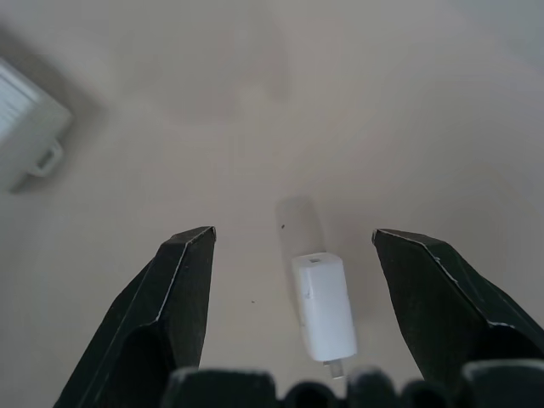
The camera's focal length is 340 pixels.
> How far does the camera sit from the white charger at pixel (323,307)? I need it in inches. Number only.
6.8
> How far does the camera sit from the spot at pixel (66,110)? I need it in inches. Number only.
7.4
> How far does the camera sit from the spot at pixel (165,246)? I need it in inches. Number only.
3.0
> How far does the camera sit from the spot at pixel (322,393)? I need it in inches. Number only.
2.1
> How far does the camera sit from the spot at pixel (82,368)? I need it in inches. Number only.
2.2
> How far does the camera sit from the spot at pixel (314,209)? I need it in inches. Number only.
7.9
